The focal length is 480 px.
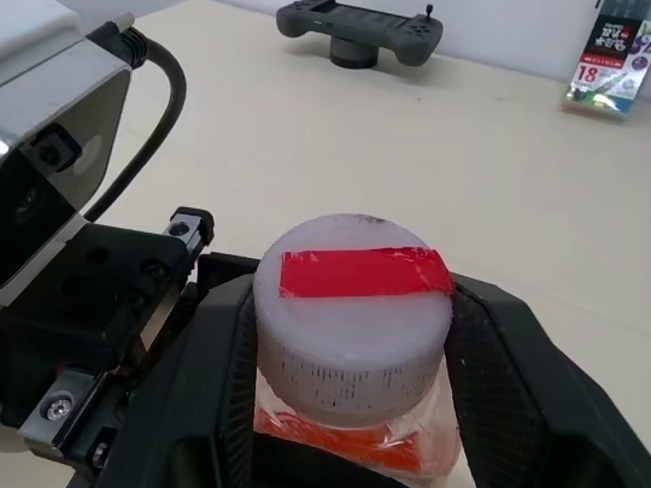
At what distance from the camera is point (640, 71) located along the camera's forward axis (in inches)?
20.62

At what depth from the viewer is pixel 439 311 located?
3.45 inches

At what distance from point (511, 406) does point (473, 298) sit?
23 mm

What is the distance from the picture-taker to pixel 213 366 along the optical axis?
0.066 m

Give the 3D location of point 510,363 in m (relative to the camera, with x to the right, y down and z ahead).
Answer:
(0.026, 0.017, 0.068)

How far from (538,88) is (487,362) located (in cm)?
63.0

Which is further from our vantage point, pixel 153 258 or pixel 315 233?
pixel 153 258

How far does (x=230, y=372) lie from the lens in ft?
0.215

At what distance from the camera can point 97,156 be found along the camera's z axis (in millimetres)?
109

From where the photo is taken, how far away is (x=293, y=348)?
0.270 ft

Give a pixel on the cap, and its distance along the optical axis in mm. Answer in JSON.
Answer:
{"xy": [353, 299], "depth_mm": 88}

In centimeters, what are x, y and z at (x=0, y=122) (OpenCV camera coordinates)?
(-5.3, -2.0, 7.4)

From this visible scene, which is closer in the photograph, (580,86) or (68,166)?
(68,166)

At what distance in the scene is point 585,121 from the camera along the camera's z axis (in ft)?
1.819

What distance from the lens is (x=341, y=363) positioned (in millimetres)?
80

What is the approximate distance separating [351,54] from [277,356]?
0.592 m
